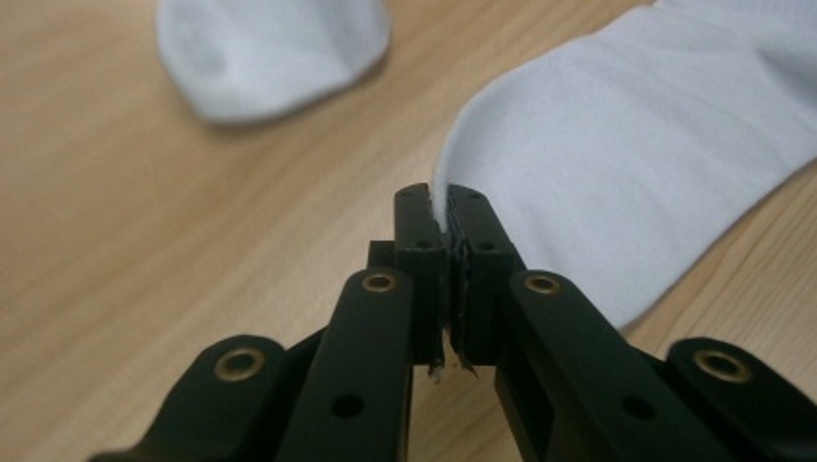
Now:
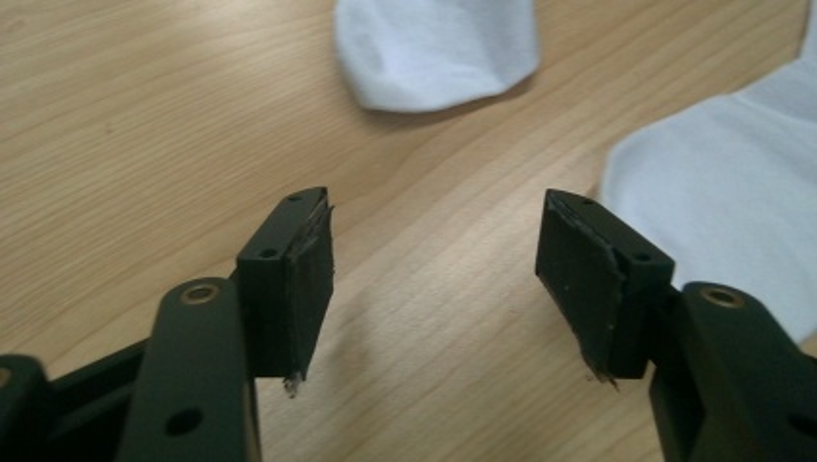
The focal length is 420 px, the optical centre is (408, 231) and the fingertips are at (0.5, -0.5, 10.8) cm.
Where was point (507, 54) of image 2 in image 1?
[350, 39]
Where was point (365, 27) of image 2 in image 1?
[193, 25]
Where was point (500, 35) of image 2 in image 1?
[342, 19]
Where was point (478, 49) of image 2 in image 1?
[323, 34]
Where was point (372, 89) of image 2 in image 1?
[206, 99]
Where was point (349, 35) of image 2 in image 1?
[173, 39]
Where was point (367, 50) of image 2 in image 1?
[197, 52]
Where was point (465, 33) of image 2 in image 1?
[308, 19]
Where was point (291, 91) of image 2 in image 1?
[126, 110]
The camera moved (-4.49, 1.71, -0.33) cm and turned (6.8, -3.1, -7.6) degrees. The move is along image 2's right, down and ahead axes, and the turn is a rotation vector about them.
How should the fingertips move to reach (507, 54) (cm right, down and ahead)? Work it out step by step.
In image 1: (350, 39)
Lens distortion: small
Corrected for the turn = (350, 39) rotated by (-6.8, 3.1, 7.6) degrees = (396, 93)
Parallax in x = 396 - 507 = -111 px
Pixels from centre = 396 - 408 = -12 px
Depth = (focal length * move right - pixels from centre * move ahead) / parallax = (420 * (-4.49) - (-12) * (-0.33)) / (-111) = (-1885.8 - 3.96) / (-111) = -1889.76 / (-111) = 17.0 cm
Right of the camera = (x - centre x) * depth / focal length = (507 - 408) * 17.0 / 420 = 4.0 cm
Down from the camera = (y - centre y) * depth / focal length = (54 - 231) * 17.0 / 420 = -7.2 cm
Offset = (right, down, depth) - fingertips = (4.0, -7.2, 17.0) - (0.5, -0.5, 10.8) = (3.5, -6.7, 6.2) cm
If I closed now, would that point be between the fingertips? no
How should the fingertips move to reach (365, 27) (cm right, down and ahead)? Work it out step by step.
In image 1: (193, 25)
Lens distortion: small
Corrected for the turn = (193, 25) rotated by (-6.8, 3.1, 7.6) degrees = (254, 65)
Parallax in x = 254 - 365 = -111 px
Pixels from centre = 254 - 408 = -154 px
Depth = (focal length * move right - pixels from centre * move ahead) / parallax = (420 * (-4.49) - (-154) * (-0.33)) / (-111) = (-1885.8 - 50.82) / (-111) = -1936.62 / (-111) = 17.4 cm
Right of the camera = (x - centre x) * depth / focal length = (365 - 408) * 17.4 / 420 = -1.8 cm
Down from the camera = (y - centre y) * depth / focal length = (27 - 231) * 17.4 / 420 = -8.5 cm
Offset = (right, down, depth) - fingertips = (-1.8, -8.5, 17.4) - (0.5, -0.5, 10.8) = (-2.3, -8.0, 6.6) cm
If I closed now, would that point be between the fingertips? no
